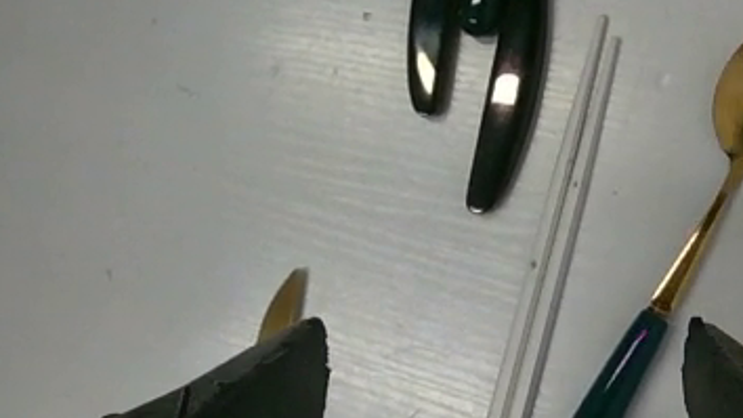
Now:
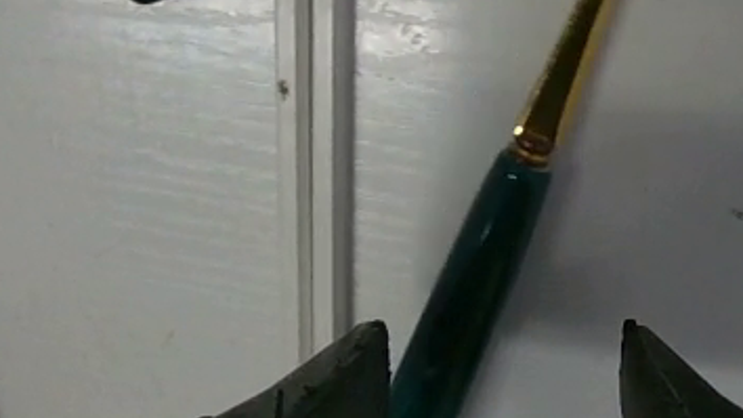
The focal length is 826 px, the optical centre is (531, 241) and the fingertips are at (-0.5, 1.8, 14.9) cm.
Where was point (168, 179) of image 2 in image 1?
[450, 311]
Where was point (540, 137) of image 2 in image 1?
[664, 302]
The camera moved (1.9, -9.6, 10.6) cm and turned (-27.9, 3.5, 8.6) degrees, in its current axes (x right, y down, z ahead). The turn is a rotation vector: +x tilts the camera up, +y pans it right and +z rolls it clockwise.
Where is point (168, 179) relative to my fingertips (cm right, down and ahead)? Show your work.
Match in image 1: (450, 311)
Lens distortion: small
Without the rotation = (450, 311) rotated by (27.9, -3.5, -8.6) degrees = (369, -93)
Disparity in y = -93 - 179 = -272 px
Pixels from centre = -93 - 241 = -334 px
Depth = (focal length * move down - pixels from centre * move ahead) / disparity = (826 * (-9.6) - (-334) * 10.6) / (-272) = (-7929.6 - (-3540.4)) / (-272) = -4389.2 / (-272) = 16.1 cm
Right of the camera = (x - centre x) * depth / focal length = (168 - 531) * 16.1 / 826 = -7.1 cm
Down from the camera = (y - centre y) * depth / focal length = (179 - 241) * 16.1 / 826 = -1.2 cm
From the fingertips = (right, down, depth) - fingertips = (-7.1, -1.2, 16.1) - (-0.5, 1.8, 14.9) = (-6.6, -3.0, 1.2) cm
Is that point where the fingertips would close? no
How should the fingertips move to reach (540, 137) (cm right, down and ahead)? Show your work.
Match in image 1: (664, 302)
Lens distortion: small
Without the rotation = (664, 302) rotated by (27.9, -3.5, -8.6) degrees = (598, -138)
Disparity in y = -138 - 137 = -275 px
Pixels from centre = -138 - 241 = -379 px
Depth = (focal length * move down - pixels from centre * move ahead) / disparity = (826 * (-9.6) - (-379) * 10.6) / (-275) = (-7929.6 - (-4017.4)) / (-275) = -3912.2 / (-275) = 14.2 cm
Right of the camera = (x - centre x) * depth / focal length = (540 - 531) * 14.2 / 826 = 0.2 cm
Down from the camera = (y - centre y) * depth / focal length = (137 - 241) * 14.2 / 826 = -1.8 cm
From the fingertips = (right, down, depth) - fingertips = (0.2, -1.8, 14.2) - (-0.5, 1.8, 14.9) = (0.7, -3.6, -0.7) cm
Is that point where the fingertips would close? no
